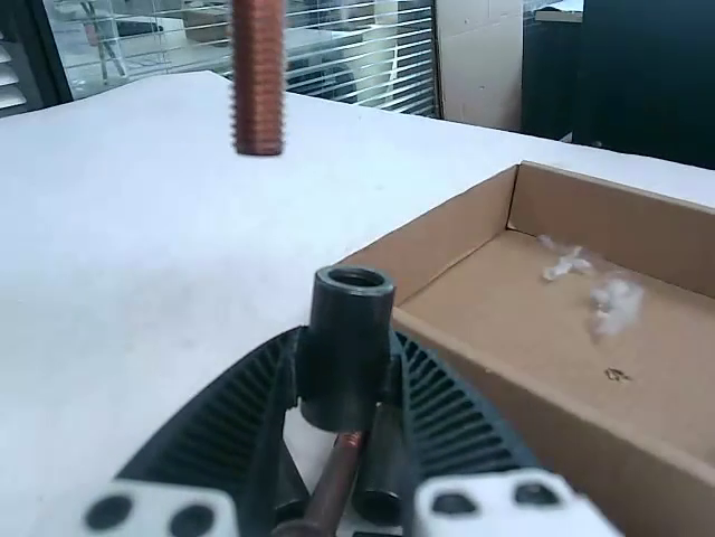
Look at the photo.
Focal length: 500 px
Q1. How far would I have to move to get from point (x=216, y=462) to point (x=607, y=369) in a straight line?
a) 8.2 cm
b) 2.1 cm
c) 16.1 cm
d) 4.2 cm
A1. c)

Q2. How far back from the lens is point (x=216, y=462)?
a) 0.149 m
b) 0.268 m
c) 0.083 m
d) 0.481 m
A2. c)

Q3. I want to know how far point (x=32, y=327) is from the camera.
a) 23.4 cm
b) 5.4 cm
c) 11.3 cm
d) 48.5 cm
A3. a)

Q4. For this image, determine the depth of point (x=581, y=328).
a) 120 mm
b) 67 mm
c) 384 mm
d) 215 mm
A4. d)

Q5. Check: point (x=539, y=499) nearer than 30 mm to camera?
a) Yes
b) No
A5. b)

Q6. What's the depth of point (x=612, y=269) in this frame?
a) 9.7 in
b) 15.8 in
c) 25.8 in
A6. a)

